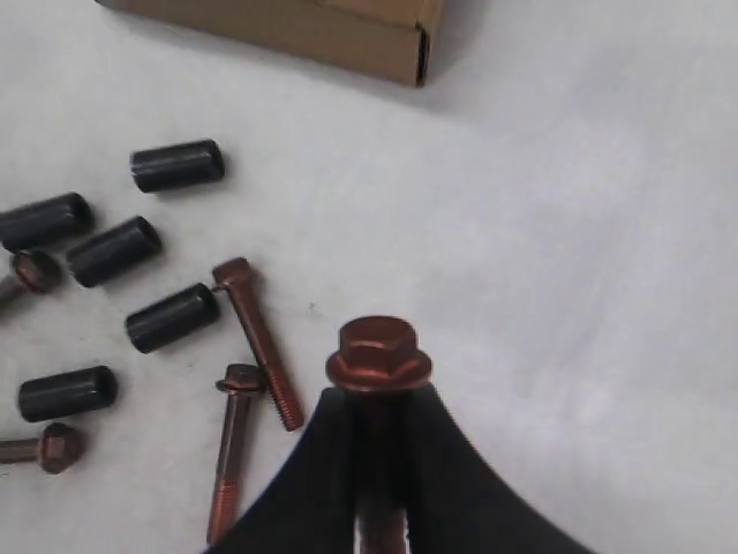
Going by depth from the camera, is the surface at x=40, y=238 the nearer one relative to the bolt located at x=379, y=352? No
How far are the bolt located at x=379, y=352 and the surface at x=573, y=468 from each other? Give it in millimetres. I'd say 178 millimetres.
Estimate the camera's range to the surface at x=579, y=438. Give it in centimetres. Estimated at 23.7 centimetres.
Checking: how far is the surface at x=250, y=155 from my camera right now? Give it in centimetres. The depth is 24.9 centimetres.
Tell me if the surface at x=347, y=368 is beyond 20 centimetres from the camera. No
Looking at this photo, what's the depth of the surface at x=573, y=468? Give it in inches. Around 9.3 inches.
